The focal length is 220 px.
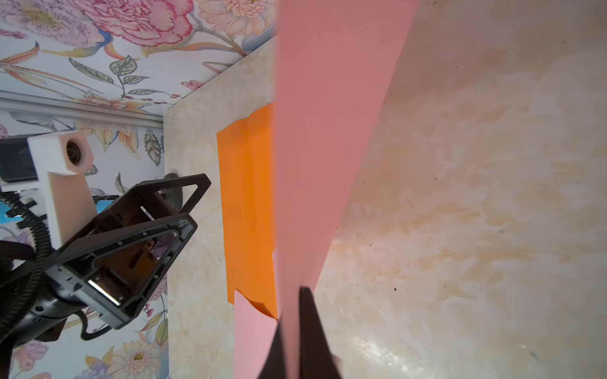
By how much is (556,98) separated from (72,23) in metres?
0.490

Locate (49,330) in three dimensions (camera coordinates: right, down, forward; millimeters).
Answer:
(-224, 116, 195)

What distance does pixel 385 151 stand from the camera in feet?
0.696

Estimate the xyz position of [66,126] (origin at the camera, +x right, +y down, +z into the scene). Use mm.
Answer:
(-572, -142, 512)

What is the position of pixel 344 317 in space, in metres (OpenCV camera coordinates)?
(0.044, 0.130, 0.250)

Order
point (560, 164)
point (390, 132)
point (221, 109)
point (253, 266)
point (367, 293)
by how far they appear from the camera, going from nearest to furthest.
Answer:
point (560, 164), point (390, 132), point (367, 293), point (253, 266), point (221, 109)

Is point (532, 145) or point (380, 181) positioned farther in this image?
point (380, 181)

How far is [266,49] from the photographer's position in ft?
1.038

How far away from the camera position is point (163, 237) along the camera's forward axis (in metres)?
0.178

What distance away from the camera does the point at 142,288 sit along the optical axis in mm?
163

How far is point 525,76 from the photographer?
150 mm

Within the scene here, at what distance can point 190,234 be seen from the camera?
0.172 m

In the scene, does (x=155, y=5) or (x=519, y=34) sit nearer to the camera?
(x=519, y=34)

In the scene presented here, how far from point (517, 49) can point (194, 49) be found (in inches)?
14.99

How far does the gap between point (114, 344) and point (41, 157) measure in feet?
2.224

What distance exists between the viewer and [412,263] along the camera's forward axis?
7.93 inches

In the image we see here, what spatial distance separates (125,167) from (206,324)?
0.452 m

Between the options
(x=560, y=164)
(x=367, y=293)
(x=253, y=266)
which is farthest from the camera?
(x=253, y=266)

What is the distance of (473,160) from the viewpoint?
170 mm

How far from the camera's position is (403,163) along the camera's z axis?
0.663 feet

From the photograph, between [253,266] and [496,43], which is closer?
[496,43]

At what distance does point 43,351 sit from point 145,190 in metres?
0.593

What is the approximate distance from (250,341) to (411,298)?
0.280 meters
